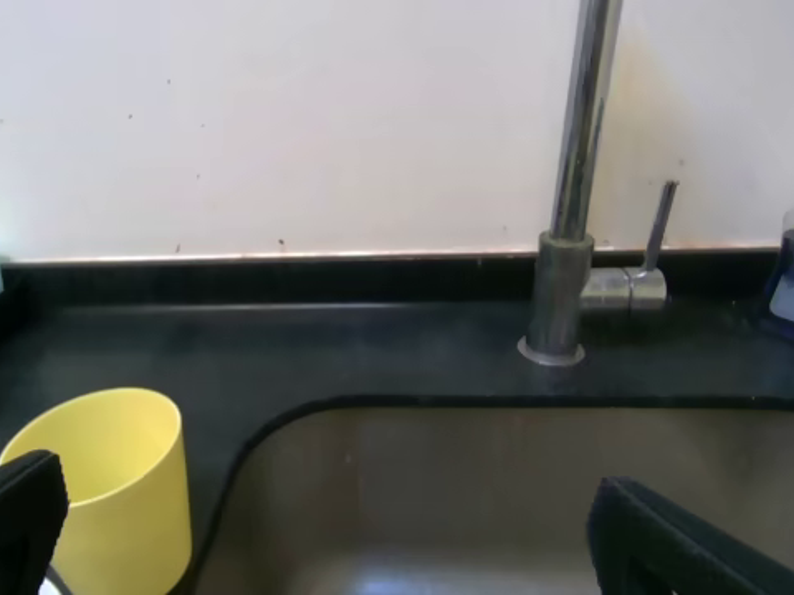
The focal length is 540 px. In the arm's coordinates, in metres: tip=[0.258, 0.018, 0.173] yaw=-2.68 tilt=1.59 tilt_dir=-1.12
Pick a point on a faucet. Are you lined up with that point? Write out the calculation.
Faucet: at (569, 182)
Going straight down, the gripper lands: below the image
Offset right in the image ≈ 0.166 m
Offset up in the image ≈ 0.316 m
Image right, in the arm's axes = (cos(yaw), sin(yaw)) = (cos(-2.68), sin(-2.68)) = (-0.895, -0.445)
Image up, in the arm's axes = (-sin(yaw), cos(yaw)) = (0.445, -0.895)
Move = offset right * image right + offset up * image up = 0.166 * (-0.895, -0.445) + 0.316 * (0.445, -0.895) = (-0.008, -0.357) m
New position = tip + move = (0.258, 0.018) + (-0.008, -0.357) = (0.250, -0.339) m
Length of the move = sqrt((-0.008)^2 + (-0.357)^2) = 0.357 m
Lined up (within 0.02 m)? 0.357 >= 0.02, so no
